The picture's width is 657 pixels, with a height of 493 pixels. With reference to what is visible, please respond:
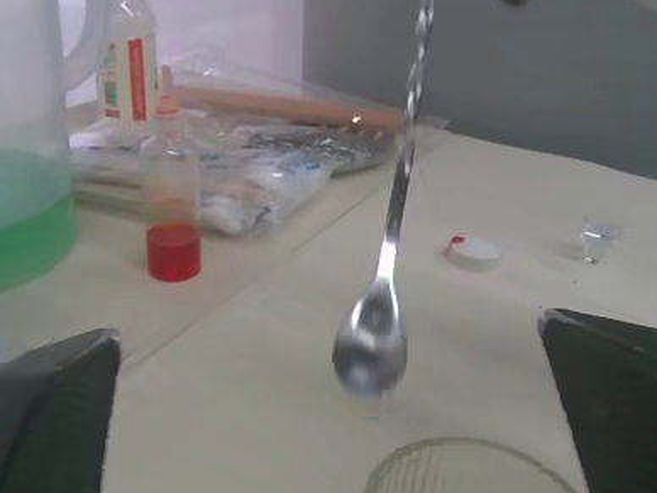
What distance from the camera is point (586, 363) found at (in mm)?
91

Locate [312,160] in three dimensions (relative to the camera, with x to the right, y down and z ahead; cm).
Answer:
(-1.4, -7.2, 56.1)

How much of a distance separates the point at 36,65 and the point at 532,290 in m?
0.36

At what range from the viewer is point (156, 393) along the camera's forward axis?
0.35 m

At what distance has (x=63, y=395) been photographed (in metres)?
0.07

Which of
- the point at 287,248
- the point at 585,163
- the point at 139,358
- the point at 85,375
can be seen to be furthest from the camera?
the point at 585,163

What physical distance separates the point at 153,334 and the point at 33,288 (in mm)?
102

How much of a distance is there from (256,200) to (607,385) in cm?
42.3

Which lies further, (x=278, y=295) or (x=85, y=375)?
(x=278, y=295)

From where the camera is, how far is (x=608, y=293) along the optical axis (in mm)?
473

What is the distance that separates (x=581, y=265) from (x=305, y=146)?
0.25 m

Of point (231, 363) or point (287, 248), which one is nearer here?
point (231, 363)

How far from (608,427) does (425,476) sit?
14.1cm

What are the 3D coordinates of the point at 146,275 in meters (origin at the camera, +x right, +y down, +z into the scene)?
(-0.127, 0.020, 0.456)

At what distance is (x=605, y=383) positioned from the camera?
0.280 feet

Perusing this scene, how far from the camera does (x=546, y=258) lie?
1.682 ft

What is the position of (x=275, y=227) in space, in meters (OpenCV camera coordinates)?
(-0.043, -0.015, 0.532)

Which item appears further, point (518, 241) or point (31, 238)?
point (518, 241)

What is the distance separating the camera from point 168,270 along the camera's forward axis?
44.6cm

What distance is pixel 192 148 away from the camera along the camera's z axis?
1.428 ft

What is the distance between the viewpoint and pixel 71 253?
0.48 metres

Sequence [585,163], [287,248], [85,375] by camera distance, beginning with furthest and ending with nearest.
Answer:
[585,163] > [287,248] > [85,375]

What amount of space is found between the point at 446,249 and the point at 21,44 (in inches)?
12.85
